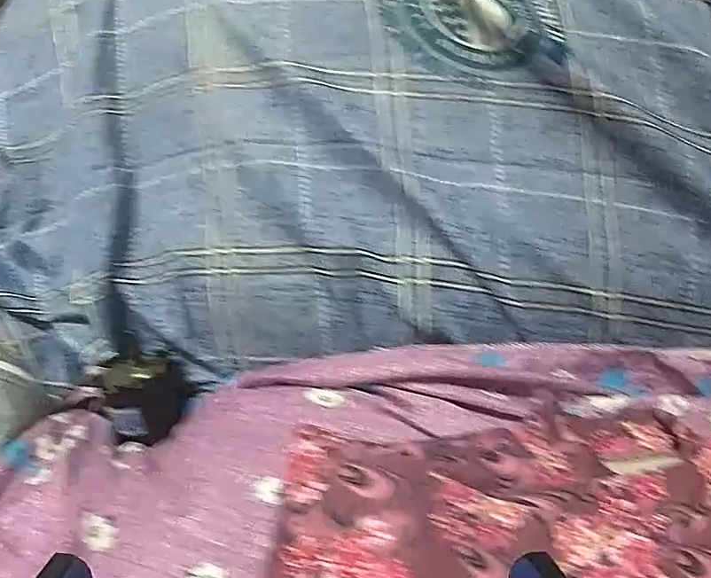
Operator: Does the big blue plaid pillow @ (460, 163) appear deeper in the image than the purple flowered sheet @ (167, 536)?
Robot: yep
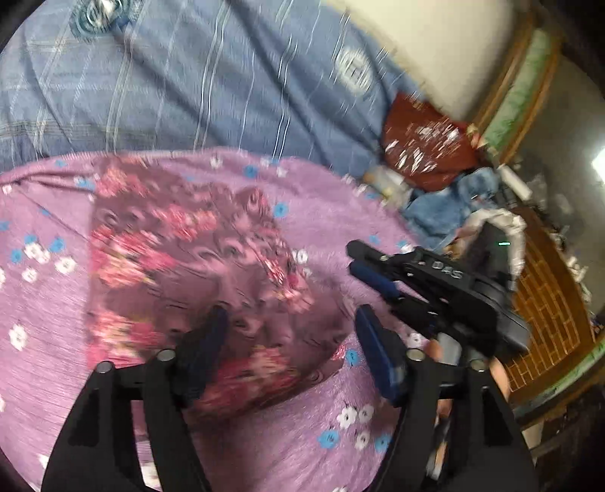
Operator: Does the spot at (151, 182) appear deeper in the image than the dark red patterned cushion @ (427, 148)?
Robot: nope
